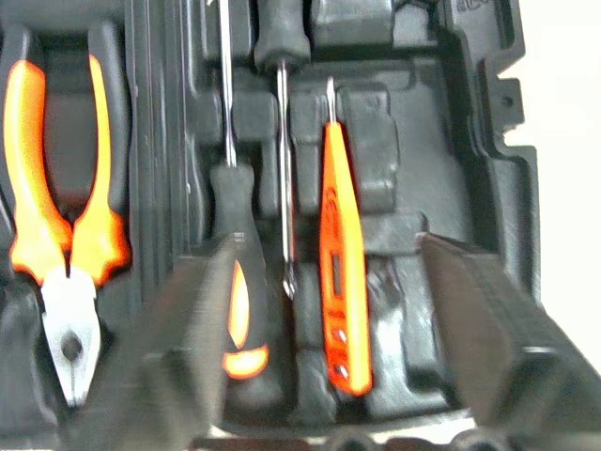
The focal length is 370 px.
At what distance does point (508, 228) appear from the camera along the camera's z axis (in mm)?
145

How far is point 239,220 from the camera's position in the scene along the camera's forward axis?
145 millimetres

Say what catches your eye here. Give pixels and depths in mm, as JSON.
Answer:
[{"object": "orange-and-black screwdriver", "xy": [239, 309], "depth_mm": 137}, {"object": "red tester pen", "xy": [341, 282], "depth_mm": 139}]

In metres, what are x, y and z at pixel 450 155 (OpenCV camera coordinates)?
(0.066, -0.032, 0.163)

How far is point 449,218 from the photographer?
16.0 cm

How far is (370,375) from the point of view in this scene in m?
0.141

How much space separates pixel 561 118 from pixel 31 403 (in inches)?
9.95

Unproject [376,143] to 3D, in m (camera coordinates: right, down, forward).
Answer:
(0.030, -0.034, 0.149)

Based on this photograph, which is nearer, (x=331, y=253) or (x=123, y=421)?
(x=123, y=421)

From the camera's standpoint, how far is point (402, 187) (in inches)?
6.36

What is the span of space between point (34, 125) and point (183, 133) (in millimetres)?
62

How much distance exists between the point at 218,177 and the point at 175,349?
3.49 inches

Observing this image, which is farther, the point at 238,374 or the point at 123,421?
the point at 238,374

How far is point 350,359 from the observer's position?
0.440 ft

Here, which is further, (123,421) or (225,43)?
(225,43)

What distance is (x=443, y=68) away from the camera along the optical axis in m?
0.164

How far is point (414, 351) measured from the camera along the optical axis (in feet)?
0.493

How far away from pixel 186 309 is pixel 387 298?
0.297 ft
